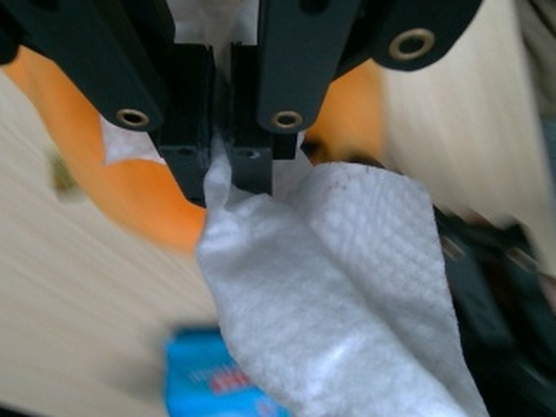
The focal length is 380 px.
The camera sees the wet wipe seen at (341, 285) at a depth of 7.9 cm.
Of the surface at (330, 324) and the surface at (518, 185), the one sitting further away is the surface at (518, 185).
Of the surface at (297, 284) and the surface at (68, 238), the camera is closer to the surface at (297, 284).
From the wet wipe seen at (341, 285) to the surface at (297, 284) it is 0.9 cm.
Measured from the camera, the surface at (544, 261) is 32.6 cm away.
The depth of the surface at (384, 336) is 7.5 cm.
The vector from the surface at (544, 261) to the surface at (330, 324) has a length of 33.2 cm.
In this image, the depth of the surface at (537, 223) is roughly 29.4 cm.
